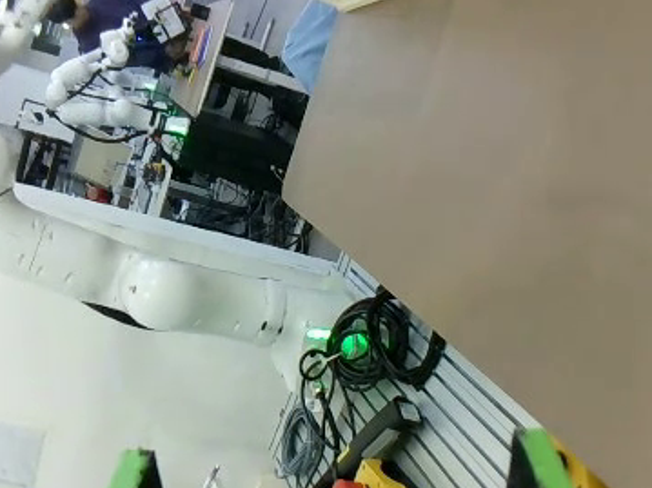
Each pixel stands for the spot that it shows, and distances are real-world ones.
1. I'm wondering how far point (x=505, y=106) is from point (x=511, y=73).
Best guess: 39 mm.
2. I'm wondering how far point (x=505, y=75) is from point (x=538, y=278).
Best guess: 262 mm.
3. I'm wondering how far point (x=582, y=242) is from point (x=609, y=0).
Best guess: 241 mm.
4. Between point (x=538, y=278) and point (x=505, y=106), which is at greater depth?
Point (x=505, y=106) is further.
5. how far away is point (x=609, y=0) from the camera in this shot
I'd say 580 mm.
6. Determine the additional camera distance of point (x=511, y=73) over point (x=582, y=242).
Point (x=511, y=73) is 160 mm farther back.
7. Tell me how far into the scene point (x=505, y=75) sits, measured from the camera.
Close to 739 mm.
